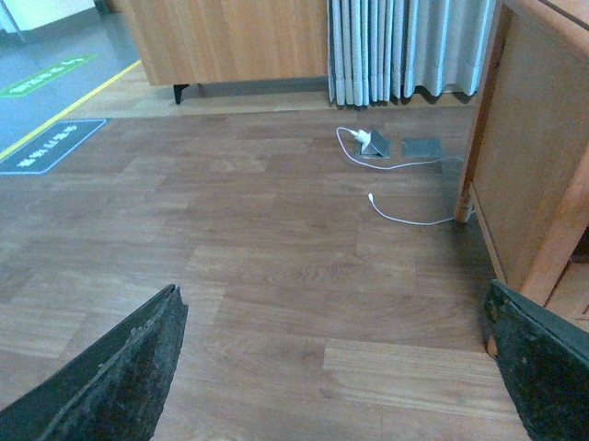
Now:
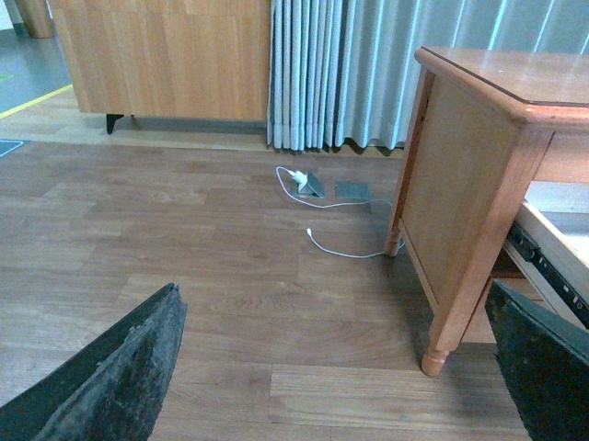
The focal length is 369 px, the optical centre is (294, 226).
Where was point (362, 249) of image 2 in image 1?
[428, 215]
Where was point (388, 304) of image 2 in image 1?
[455, 277]
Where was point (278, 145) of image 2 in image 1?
[341, 102]
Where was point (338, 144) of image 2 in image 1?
[407, 95]
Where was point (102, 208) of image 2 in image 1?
[172, 180]
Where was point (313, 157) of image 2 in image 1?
[379, 112]
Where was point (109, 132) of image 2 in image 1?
[178, 103]
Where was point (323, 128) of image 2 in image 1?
[389, 78]
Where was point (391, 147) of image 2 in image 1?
[470, 92]
